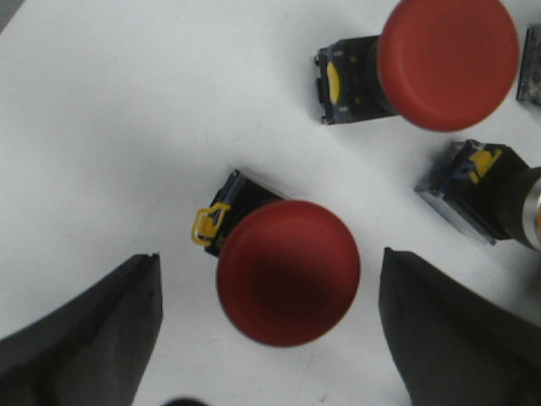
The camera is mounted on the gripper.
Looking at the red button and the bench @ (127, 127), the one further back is the bench.
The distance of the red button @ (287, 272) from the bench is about 4 inches.
